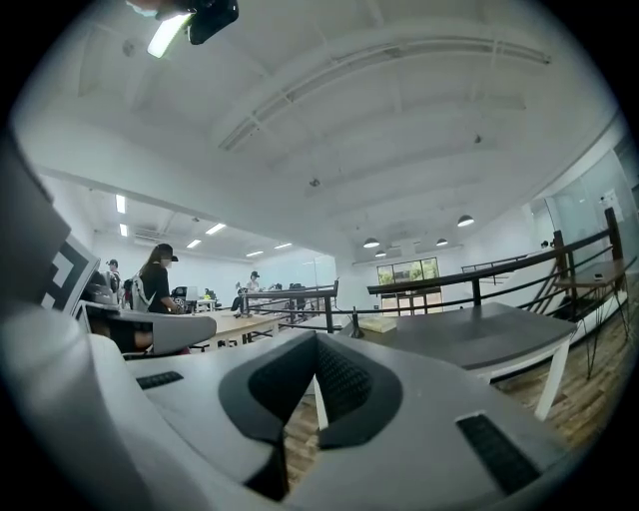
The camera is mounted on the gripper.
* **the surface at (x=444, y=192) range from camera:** 3.80 m
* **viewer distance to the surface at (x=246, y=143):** 2.15 m
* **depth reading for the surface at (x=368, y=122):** 2.00 m
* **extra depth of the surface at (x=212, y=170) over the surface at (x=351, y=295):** 0.88 m
